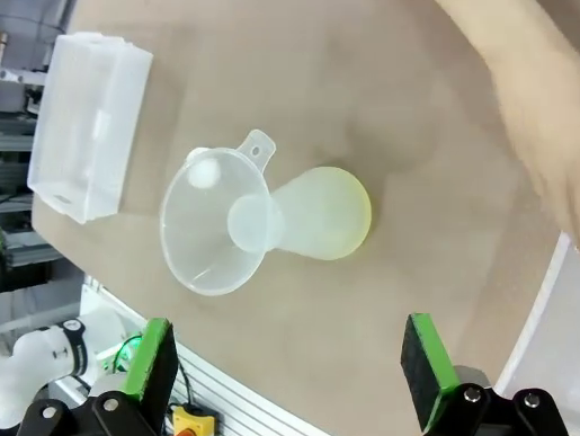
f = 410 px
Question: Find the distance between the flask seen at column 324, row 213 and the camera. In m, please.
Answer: 0.38 m.

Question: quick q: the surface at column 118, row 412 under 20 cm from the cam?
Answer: Yes.

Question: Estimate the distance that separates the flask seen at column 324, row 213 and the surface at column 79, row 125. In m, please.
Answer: 0.55 m.

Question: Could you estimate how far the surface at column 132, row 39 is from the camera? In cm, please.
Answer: 60 cm.

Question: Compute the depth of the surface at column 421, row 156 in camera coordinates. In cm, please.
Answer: 41 cm.

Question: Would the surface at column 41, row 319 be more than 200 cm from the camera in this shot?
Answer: Yes.

